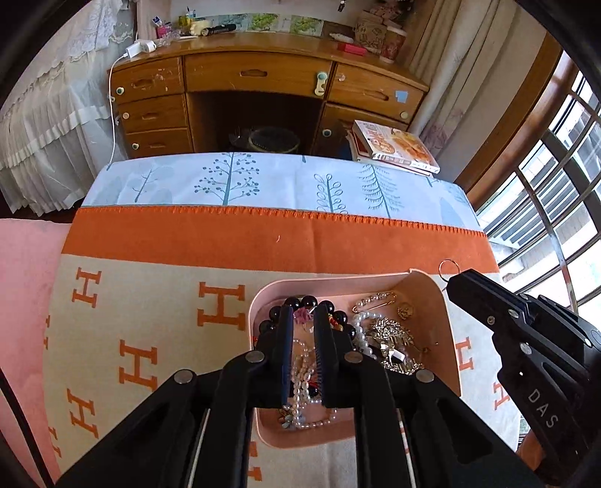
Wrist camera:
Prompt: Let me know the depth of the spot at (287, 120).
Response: 38.7 in

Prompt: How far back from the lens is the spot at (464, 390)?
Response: 7.4 in

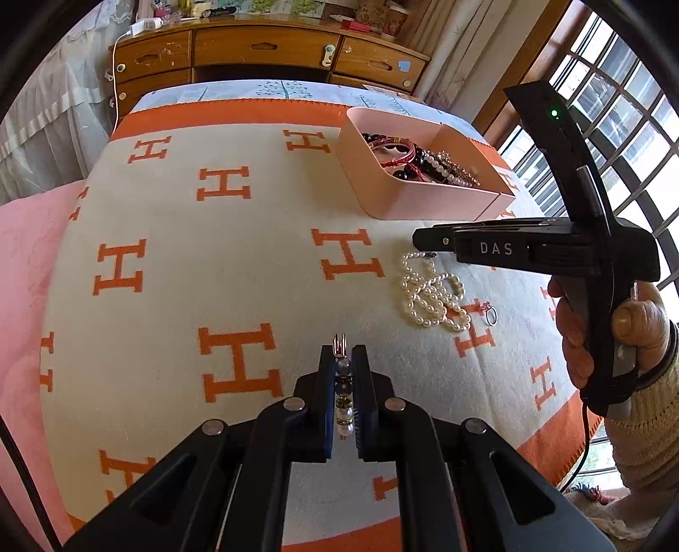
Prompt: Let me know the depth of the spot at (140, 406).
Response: 4.3 in

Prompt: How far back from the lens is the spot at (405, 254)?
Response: 8.1 in

